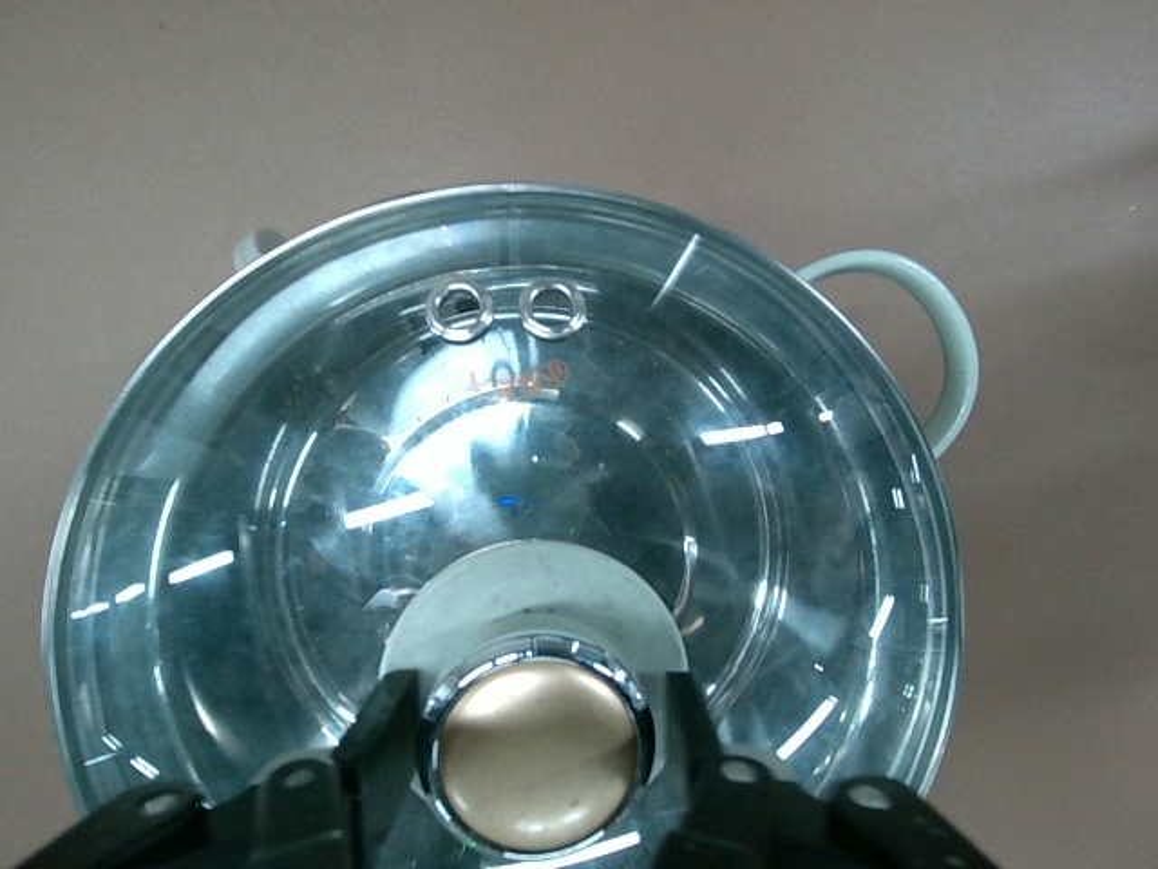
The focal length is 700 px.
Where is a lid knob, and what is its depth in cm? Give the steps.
Location: (540, 746)
Edges: (446, 801), (631, 708)
Size in pixels = √((631 − 446)² + (801 − 708)²) = 207 px
Real size ≈ 4.0 cm
Depth = focal length × real size / size in pixels = 700 × 4.0 / 207 = 13.5 cm
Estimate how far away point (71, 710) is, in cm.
17.7
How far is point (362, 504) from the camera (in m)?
0.19
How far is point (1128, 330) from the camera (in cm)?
34.3
